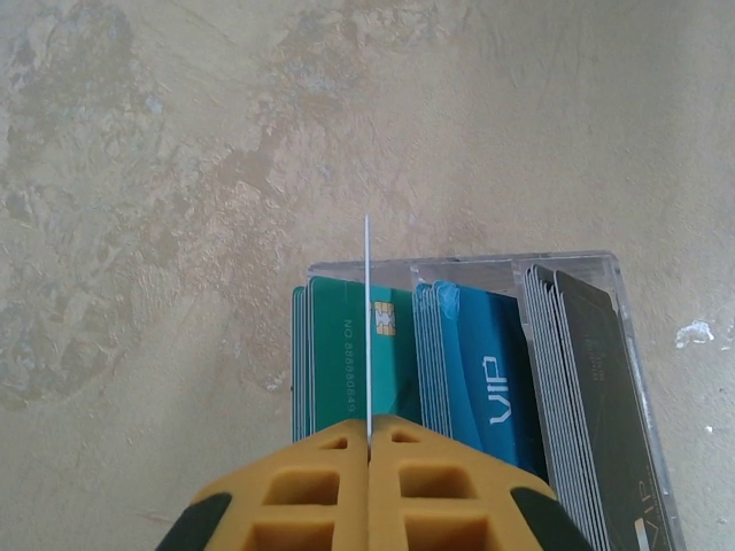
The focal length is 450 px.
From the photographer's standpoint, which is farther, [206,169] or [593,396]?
[206,169]

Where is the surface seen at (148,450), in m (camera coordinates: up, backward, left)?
(-0.081, -0.201, 0.097)

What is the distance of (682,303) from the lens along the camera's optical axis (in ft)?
0.593

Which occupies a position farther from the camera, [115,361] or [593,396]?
[115,361]

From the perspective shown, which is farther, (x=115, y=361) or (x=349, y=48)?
(x=349, y=48)

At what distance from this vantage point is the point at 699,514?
0.159m

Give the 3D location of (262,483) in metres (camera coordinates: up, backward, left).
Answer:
(-0.031, -0.066, 0.015)

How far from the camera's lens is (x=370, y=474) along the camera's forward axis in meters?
0.067

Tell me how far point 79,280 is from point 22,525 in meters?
0.115

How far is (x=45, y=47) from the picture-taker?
0.293m

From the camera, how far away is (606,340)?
141 millimetres

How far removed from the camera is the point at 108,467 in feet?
0.663

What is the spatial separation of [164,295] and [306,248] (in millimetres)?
75

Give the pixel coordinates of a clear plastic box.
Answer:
[631,346]

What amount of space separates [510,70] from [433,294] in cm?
15.1

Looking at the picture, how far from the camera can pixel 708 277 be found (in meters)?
0.182

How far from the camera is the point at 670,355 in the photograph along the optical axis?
176 mm

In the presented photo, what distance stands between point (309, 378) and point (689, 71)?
227mm
